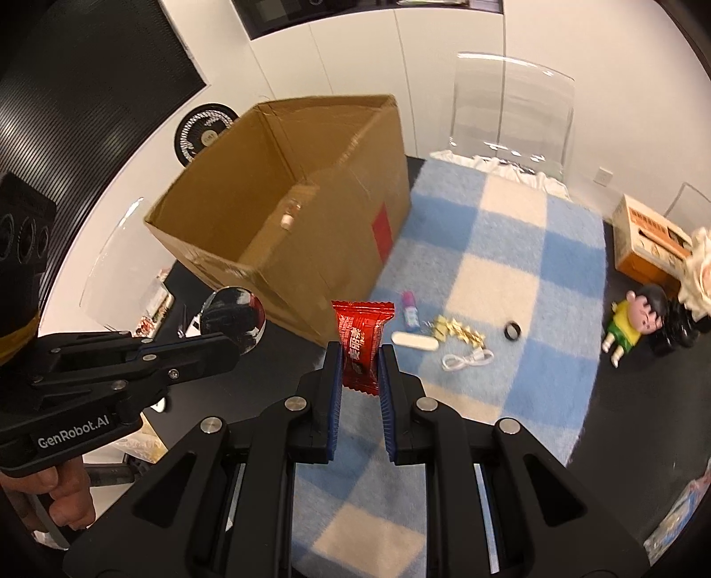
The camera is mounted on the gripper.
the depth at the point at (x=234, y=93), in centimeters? 112.3 cm
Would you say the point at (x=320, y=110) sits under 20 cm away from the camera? no
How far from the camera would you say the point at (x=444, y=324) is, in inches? 14.2 in
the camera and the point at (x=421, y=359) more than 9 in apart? yes
